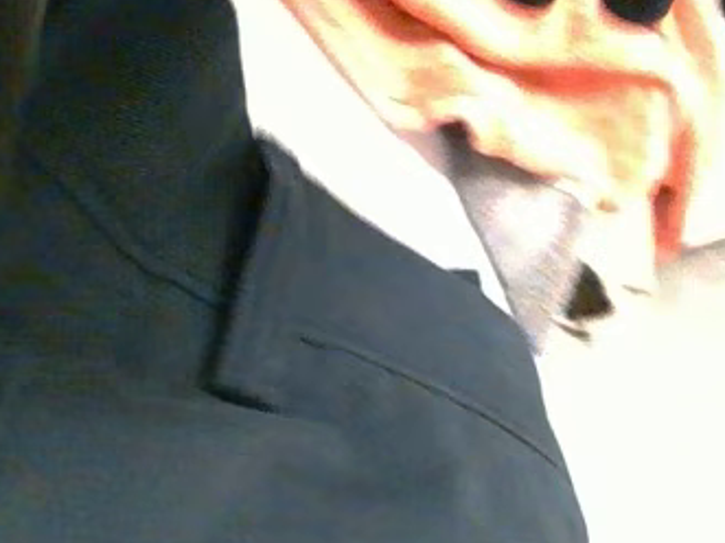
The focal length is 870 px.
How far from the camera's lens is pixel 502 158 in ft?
1.507

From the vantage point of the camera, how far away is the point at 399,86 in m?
0.470

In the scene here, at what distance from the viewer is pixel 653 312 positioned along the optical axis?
0.879 meters

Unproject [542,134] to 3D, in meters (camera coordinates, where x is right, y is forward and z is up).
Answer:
(0.104, 0.495, 0.079)

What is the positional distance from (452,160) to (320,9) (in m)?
0.106

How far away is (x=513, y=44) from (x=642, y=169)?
0.542 ft

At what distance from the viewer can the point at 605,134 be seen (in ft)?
1.912

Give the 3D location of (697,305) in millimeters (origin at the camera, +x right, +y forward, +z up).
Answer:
(337, 856, -34)

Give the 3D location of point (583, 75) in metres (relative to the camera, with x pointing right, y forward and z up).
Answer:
(0.147, 0.567, 0.130)

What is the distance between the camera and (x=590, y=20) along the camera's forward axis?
0.563 meters

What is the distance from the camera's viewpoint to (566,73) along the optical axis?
0.556m

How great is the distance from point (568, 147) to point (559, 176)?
0.053 metres

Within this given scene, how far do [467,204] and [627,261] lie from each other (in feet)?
0.684

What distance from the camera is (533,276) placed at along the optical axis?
1.458ft

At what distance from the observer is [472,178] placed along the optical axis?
45.1 cm

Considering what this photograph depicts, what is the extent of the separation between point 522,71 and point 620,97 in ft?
0.350

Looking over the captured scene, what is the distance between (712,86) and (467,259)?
0.406m

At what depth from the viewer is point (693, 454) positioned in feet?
2.476
